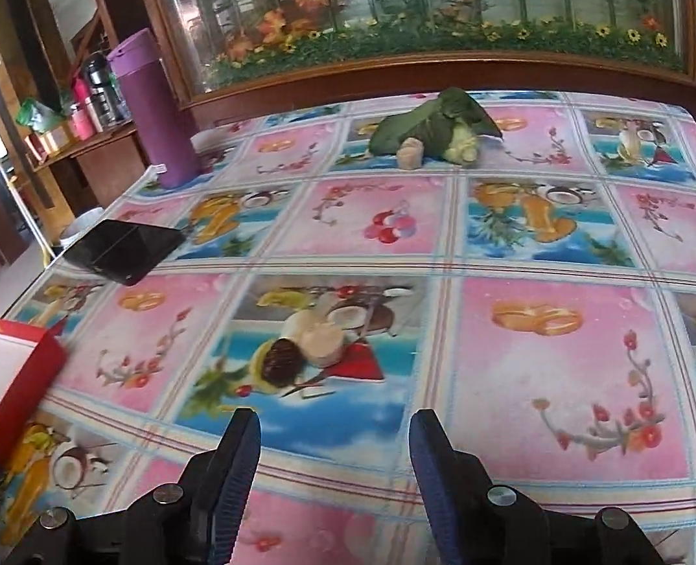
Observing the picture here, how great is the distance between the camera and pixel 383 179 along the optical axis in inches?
14.77

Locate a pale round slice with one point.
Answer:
(321, 343)

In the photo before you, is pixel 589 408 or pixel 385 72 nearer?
pixel 589 408

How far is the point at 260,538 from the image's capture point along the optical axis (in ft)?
0.463

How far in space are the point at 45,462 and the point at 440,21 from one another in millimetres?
1355

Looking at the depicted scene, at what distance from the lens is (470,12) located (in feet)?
3.227

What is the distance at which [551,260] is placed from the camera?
24.1 cm

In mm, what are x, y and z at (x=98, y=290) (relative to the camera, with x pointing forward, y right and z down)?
(333, -242, 3)

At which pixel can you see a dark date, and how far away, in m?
(283,363), 0.217 m

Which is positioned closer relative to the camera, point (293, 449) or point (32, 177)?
point (293, 449)

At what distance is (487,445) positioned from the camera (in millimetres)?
158

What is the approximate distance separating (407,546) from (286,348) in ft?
0.414

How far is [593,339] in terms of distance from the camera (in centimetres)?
18.7

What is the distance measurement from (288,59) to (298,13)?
0.175m

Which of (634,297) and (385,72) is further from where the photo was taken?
(385,72)

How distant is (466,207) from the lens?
1.016 ft

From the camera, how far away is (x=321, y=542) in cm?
13.7

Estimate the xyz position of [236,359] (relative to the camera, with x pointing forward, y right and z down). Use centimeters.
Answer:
(22.8, -6.6, 4.6)

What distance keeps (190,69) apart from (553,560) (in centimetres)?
164.0

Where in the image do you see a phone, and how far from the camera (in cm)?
[124, 250], 35.7 cm

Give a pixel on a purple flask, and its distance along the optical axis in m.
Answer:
(155, 107), 0.433 m
